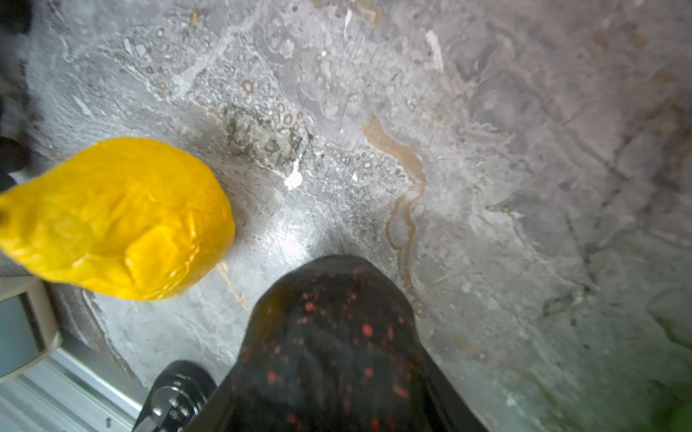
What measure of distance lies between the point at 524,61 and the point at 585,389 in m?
0.11

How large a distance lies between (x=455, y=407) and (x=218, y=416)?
60mm

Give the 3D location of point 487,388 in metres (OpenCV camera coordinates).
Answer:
(0.063, 0.066, 0.096)

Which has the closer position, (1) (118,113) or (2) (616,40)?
(2) (616,40)

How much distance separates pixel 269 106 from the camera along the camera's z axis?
9.7 centimetres

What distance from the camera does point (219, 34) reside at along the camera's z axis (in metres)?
0.10

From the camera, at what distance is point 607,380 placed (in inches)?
3.38

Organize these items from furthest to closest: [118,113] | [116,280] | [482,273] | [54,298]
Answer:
[54,298]
[118,113]
[482,273]
[116,280]

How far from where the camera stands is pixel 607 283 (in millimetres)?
81

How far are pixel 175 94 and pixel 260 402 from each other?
114 millimetres

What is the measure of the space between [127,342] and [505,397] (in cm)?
18.8

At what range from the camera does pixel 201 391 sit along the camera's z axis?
12.3 cm

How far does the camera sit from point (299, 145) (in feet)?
0.32

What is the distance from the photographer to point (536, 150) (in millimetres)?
80

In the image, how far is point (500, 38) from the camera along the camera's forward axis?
7.7 centimetres

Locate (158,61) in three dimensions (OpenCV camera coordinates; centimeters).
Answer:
(-7.3, -6.1, 10.4)

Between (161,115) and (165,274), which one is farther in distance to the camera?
(161,115)
